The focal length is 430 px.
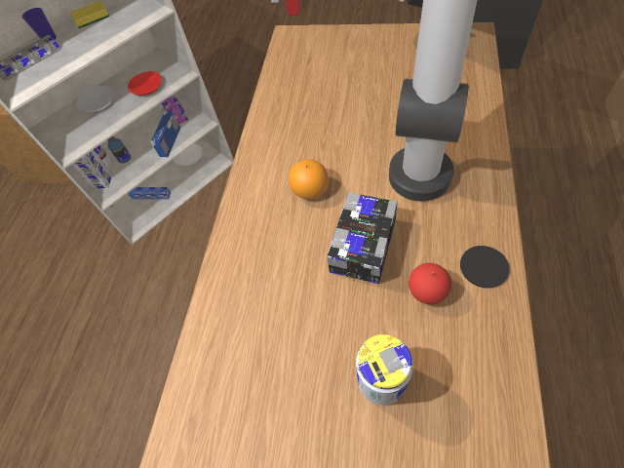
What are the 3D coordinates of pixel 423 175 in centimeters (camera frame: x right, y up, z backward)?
(22.4, 11.8, -85.3)

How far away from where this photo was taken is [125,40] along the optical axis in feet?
4.629

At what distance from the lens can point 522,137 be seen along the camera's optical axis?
2.039 metres

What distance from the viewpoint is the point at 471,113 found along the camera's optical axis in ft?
3.283

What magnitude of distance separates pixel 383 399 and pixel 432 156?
1.460 feet

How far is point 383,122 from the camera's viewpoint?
3.333 ft

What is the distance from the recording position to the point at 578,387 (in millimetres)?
1446

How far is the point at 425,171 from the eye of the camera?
0.843 meters

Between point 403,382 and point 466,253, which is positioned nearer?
point 403,382

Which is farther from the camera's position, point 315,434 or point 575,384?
point 575,384

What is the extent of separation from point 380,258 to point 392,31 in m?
0.762

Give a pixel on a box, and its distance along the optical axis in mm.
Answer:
(362, 237), 779 mm

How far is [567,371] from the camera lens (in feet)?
4.839

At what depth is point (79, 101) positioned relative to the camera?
1.660 metres

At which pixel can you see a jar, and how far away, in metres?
(383, 369), 0.601 metres

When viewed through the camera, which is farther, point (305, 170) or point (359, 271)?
point (305, 170)

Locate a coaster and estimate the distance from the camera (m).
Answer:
(485, 266), 0.790 m

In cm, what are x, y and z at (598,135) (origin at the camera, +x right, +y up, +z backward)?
(134.3, 46.4, -200.0)

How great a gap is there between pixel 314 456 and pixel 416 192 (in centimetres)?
51.7

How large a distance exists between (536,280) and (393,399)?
1.259m
